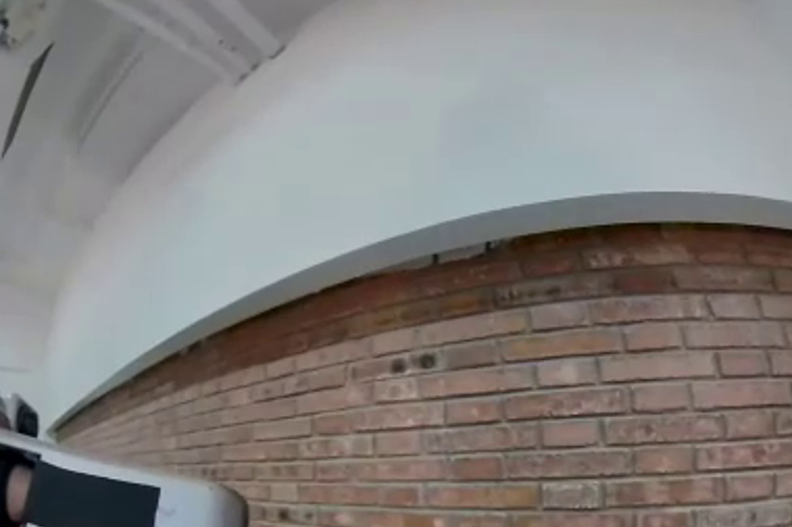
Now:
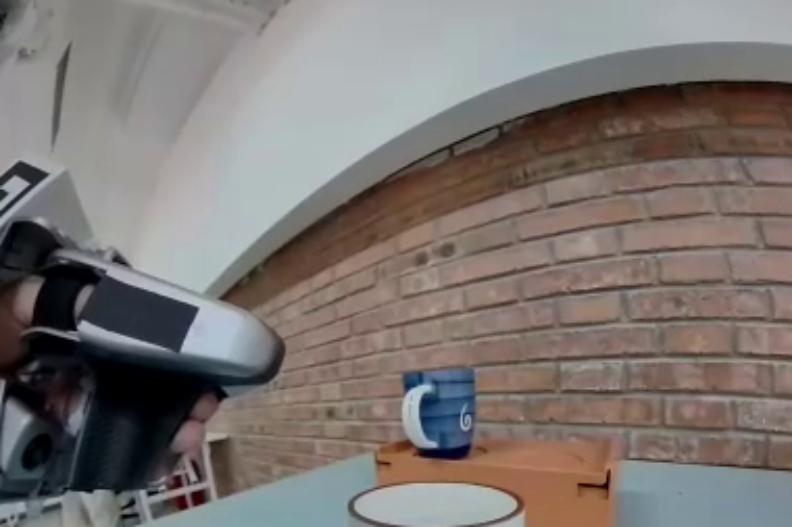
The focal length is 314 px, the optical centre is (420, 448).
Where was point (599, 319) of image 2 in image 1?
[578, 443]
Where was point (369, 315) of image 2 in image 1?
[336, 416]
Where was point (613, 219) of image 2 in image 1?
[593, 350]
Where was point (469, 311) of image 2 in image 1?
[450, 426]
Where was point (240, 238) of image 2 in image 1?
[189, 309]
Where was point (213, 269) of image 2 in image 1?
[151, 340]
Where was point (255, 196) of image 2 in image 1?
[212, 266]
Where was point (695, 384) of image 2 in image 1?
[661, 499]
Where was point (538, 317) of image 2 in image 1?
[521, 438]
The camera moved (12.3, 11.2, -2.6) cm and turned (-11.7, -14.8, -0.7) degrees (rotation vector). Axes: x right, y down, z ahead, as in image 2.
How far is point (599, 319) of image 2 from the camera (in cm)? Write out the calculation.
In image 1: (578, 443)
Lens distortion: too large to triangulate
Depth: about 47.2 cm
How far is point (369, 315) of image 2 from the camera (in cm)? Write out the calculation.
In image 1: (336, 416)
Lens distortion: small
Corrected for the turn = (336, 416) rotated by (11.7, 14.8, 0.7) degrees = (418, 350)
Disparity in x = 418 - 369 = 49 px
Pixels from centre = 418 - 420 = -2 px
Depth = (focal length * move right - pixels from centre * move ahead) / disparity = (314 * 12.3 - (-2) * (-2.6)) / 49 = (3862.2 - 5.2) / 49 = 3857 / 49 = 78.7 cm
